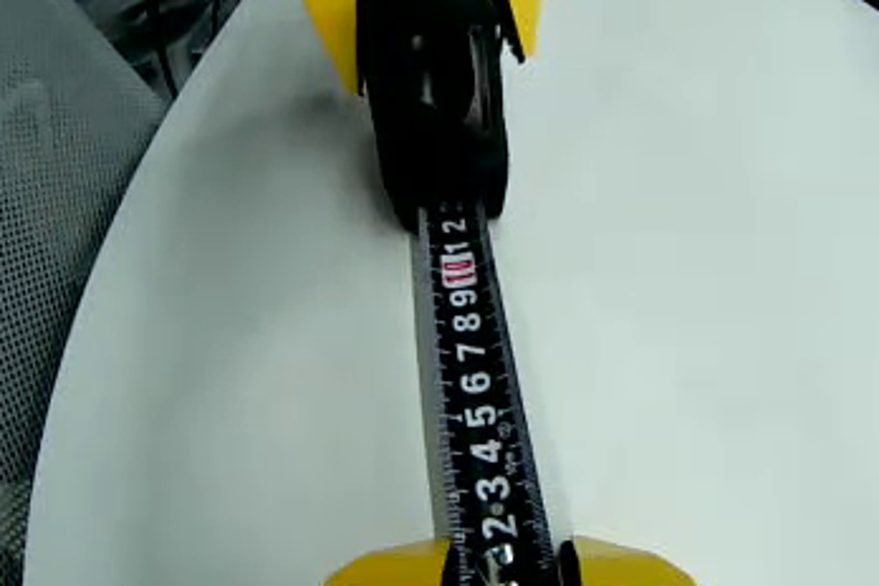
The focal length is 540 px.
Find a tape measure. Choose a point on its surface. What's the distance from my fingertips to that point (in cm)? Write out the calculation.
Where the fingertips would meet: at (512, 536), depth ≈ 12.5 cm
Tape measure: at (493, 511), depth ≈ 12.2 cm
Forward = object depth − fingertip depth = 12.2 − 12.5 = -0.3 cm
Right of the fingertips ≈ -0.5 cm
Down from the fingertips ≈ -0.9 cm
Straight-line distance = √(forward² + right² + down²) = √((-0.3)² + (-0.5)² + (-0.9)²) = 1.1 cm
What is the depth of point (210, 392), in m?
0.155
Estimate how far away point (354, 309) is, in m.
0.174
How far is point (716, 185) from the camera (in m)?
0.207
